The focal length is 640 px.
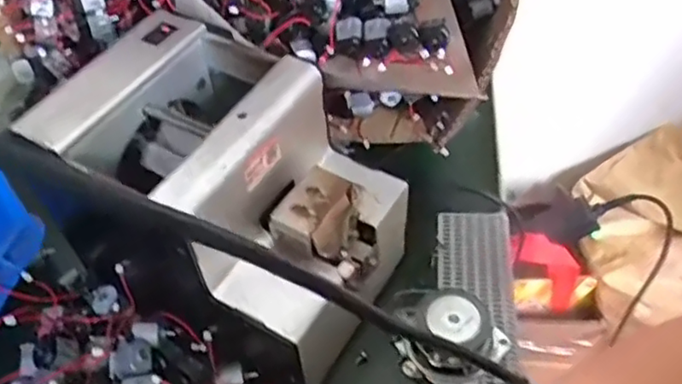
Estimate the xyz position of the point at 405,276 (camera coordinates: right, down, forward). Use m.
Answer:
(0.044, 0.057, 0.438)

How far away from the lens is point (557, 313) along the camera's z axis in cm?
86.0

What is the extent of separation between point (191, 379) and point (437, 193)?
0.730 feet

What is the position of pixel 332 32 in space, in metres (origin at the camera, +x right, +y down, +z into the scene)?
(-0.006, -0.110, 0.441)

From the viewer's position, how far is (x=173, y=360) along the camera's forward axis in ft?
1.248

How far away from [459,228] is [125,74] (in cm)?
24.8

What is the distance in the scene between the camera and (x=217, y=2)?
474 millimetres

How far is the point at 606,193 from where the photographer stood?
0.983 m

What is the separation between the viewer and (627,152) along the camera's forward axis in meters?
0.984

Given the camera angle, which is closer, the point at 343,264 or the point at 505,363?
the point at 343,264

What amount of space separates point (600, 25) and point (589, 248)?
431 millimetres

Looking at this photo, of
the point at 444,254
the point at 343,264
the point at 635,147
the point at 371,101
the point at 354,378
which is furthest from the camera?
the point at 635,147

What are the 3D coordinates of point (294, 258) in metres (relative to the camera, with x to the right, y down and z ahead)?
(-0.026, 0.036, 0.348)

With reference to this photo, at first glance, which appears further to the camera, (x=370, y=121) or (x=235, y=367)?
(x=370, y=121)

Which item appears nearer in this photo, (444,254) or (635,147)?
(444,254)

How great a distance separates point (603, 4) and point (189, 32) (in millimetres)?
913

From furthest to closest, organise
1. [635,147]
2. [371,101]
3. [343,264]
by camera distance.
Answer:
[635,147]
[371,101]
[343,264]

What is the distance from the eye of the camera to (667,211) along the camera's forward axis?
901mm

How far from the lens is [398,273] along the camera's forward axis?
1.436ft

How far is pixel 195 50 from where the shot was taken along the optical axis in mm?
381

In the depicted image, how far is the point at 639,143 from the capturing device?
0.984 metres

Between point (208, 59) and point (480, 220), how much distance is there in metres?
0.221

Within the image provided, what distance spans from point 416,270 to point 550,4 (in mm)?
908
